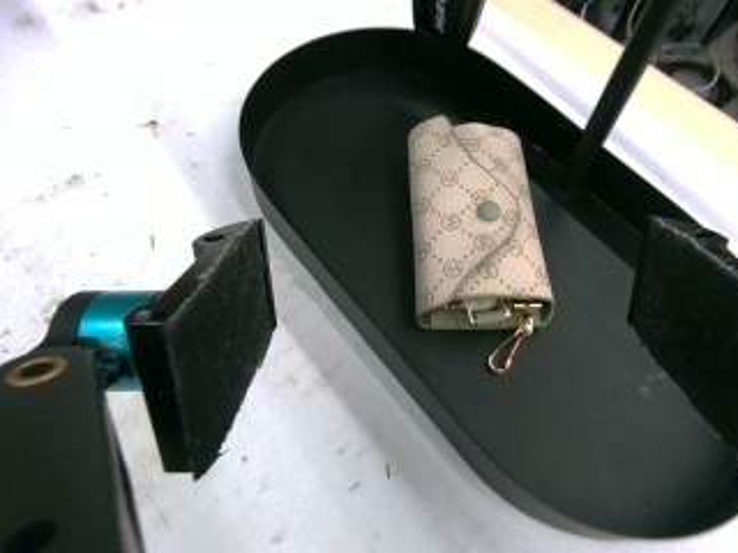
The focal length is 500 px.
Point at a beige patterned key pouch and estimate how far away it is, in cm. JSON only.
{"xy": [478, 224], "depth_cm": 22.1}
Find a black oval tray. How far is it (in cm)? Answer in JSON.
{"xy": [328, 118], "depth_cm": 29.1}
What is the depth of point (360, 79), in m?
0.307
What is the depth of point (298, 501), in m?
0.188
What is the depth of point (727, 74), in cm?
136.2
